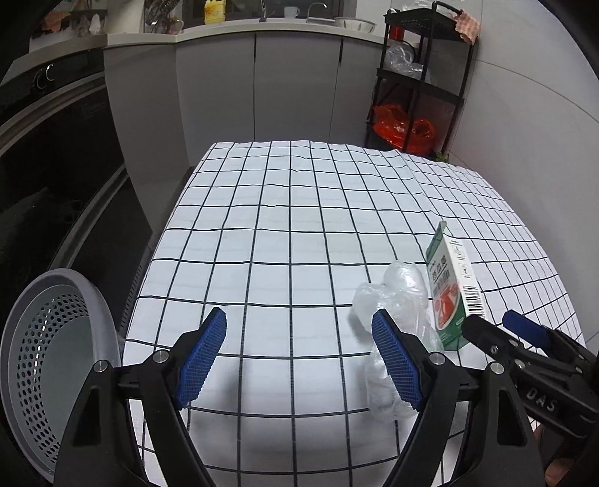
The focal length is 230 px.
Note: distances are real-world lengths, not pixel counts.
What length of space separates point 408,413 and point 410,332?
0.193 ft

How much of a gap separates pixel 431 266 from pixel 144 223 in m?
0.79

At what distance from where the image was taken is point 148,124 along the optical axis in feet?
1.85

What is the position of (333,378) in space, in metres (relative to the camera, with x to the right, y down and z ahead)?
(0.025, 0.096, 0.154)

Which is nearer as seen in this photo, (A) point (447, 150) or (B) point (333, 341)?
(B) point (333, 341)

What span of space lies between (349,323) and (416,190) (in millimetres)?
267

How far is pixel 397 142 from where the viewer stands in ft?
2.29

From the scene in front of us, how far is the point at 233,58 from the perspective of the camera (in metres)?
0.66

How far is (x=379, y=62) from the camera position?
0.69m

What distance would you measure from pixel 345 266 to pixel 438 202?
23.2cm

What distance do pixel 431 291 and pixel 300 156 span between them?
0.981 ft

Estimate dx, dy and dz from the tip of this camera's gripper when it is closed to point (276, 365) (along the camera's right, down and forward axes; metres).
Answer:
(-0.017, 0.051, 0.028)

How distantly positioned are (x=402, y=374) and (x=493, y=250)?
32.4cm

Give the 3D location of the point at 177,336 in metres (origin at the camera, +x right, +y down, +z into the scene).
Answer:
(-0.102, 0.072, 0.164)

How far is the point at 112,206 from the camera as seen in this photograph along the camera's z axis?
450 mm

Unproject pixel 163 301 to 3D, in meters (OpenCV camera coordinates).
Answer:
(-0.127, 0.046, 0.183)

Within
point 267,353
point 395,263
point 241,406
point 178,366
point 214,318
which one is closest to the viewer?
point 178,366

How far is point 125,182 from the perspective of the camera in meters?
0.50

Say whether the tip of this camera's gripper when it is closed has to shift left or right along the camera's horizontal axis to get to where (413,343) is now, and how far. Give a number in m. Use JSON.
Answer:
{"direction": "right", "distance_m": 0.047}

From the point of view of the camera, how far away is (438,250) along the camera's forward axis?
0.20 meters

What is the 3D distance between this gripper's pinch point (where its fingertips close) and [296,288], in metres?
0.08

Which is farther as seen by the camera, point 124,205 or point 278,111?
point 278,111

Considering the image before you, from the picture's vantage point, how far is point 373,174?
35.9 centimetres

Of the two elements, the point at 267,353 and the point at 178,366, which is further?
the point at 267,353

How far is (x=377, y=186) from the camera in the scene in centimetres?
33.3

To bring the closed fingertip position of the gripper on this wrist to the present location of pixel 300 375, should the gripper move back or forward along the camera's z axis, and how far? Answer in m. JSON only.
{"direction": "forward", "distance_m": 0.023}

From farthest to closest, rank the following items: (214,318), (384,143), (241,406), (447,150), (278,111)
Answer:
(278,111), (384,143), (447,150), (241,406), (214,318)
